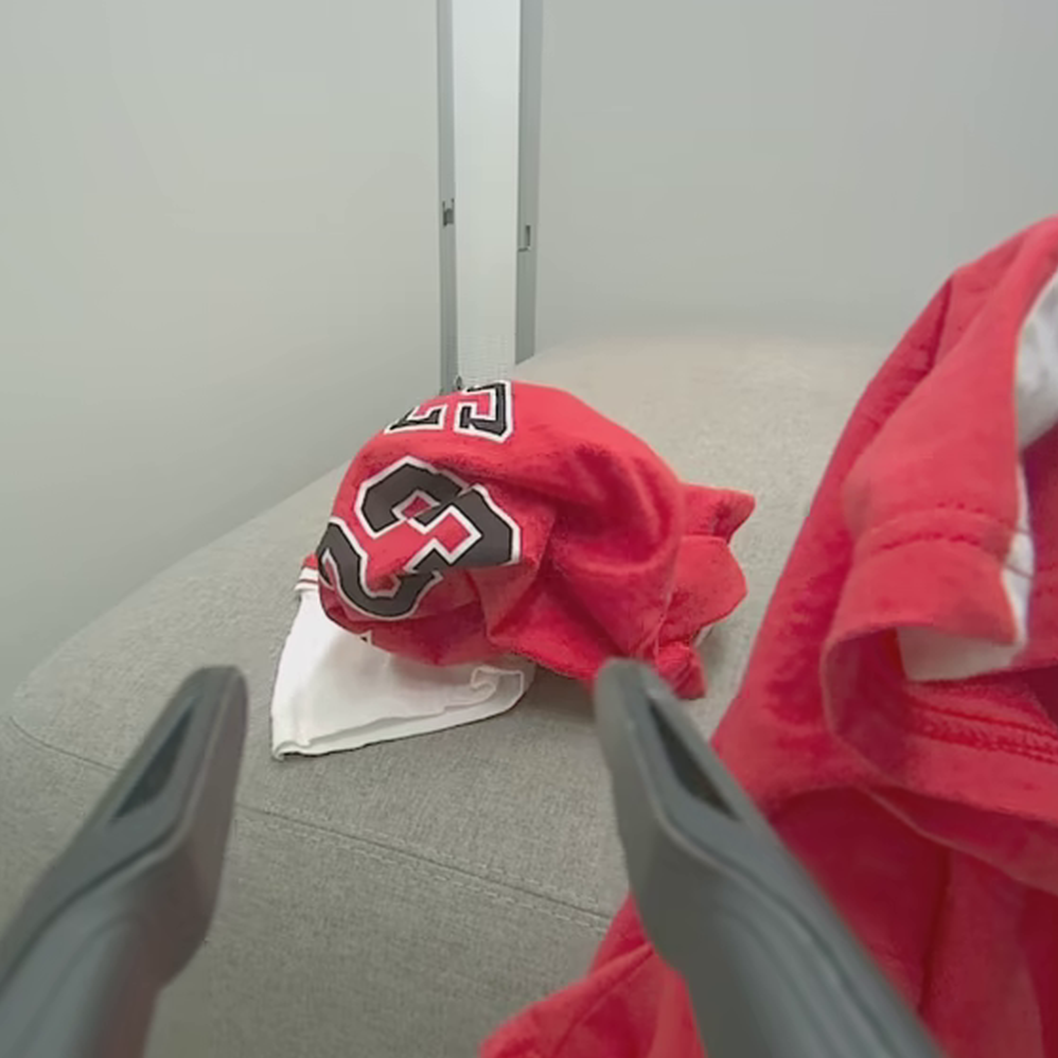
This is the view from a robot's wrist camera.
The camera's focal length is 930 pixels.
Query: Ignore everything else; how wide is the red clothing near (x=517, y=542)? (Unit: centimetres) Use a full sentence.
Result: The real width of the red clothing near (x=517, y=542) is roughly 10.3 centimeters.
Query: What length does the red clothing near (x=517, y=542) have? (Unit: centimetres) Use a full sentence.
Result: Measured end to end, the red clothing near (x=517, y=542) is approximately 16.1 centimeters.
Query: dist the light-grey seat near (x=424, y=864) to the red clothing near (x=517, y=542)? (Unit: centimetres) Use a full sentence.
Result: From the light-grey seat near (x=424, y=864) to the red clothing near (x=517, y=542) it is 12.4 centimeters.
